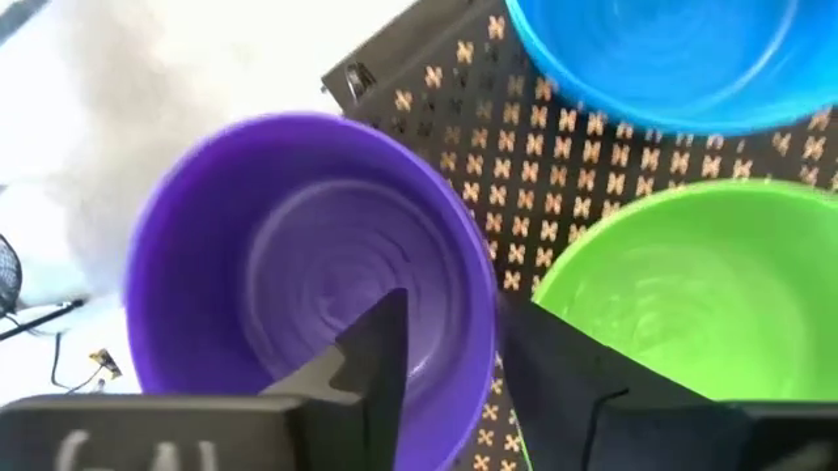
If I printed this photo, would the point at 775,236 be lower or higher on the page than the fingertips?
higher
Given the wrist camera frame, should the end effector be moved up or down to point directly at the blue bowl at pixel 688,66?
up
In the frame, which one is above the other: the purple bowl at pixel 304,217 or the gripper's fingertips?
the purple bowl at pixel 304,217
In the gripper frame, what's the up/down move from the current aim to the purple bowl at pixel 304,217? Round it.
up: 1 cm
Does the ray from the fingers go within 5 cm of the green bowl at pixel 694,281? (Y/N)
N
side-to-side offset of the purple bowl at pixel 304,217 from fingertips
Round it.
left: 5 cm
